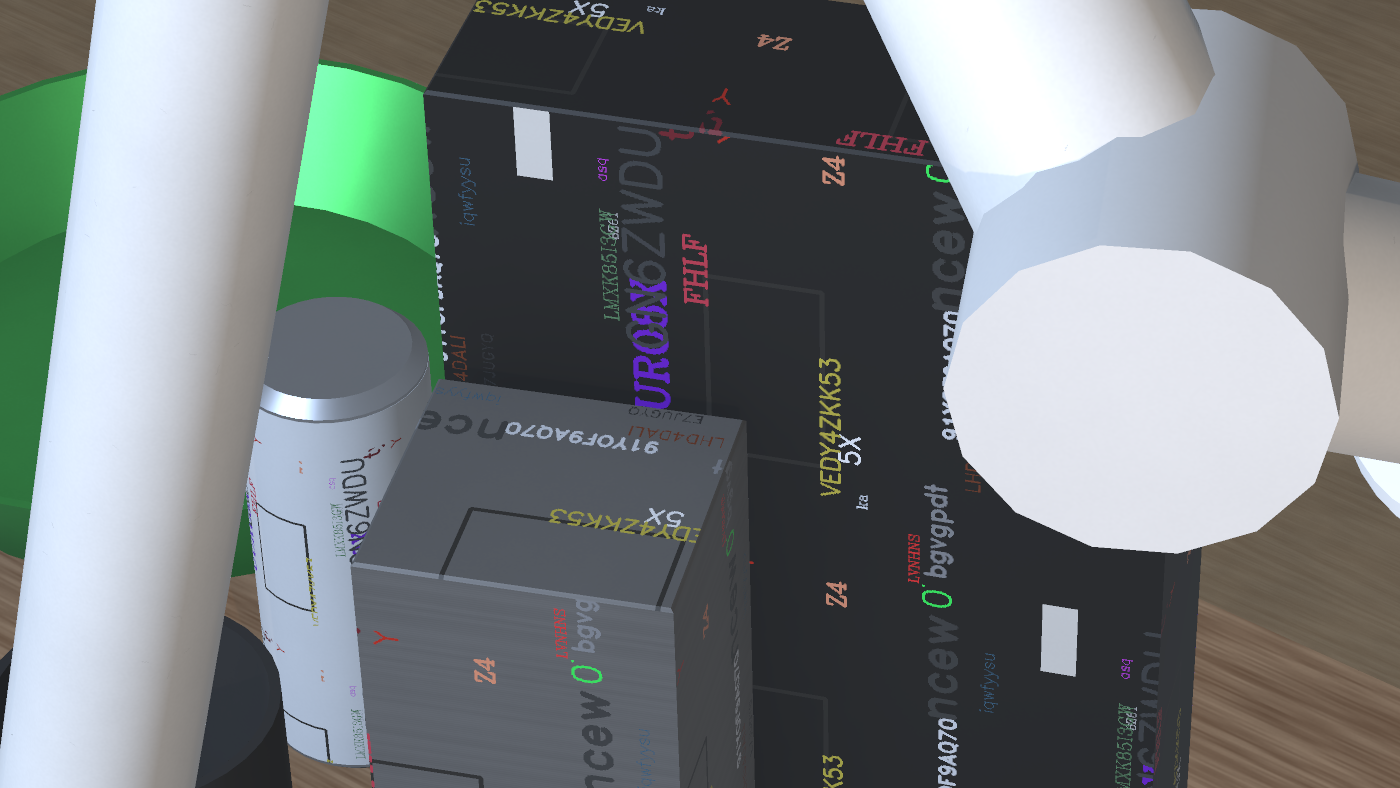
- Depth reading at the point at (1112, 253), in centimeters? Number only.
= 63.0
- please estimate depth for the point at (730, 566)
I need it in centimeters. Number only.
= 105.4
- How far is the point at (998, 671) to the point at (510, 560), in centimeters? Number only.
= 14.5
